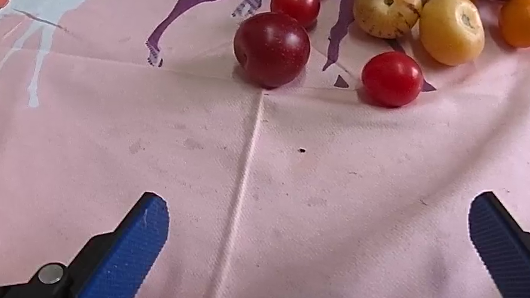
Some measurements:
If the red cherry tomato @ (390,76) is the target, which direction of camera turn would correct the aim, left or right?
Right
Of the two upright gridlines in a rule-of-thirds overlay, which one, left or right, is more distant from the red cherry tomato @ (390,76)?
Left
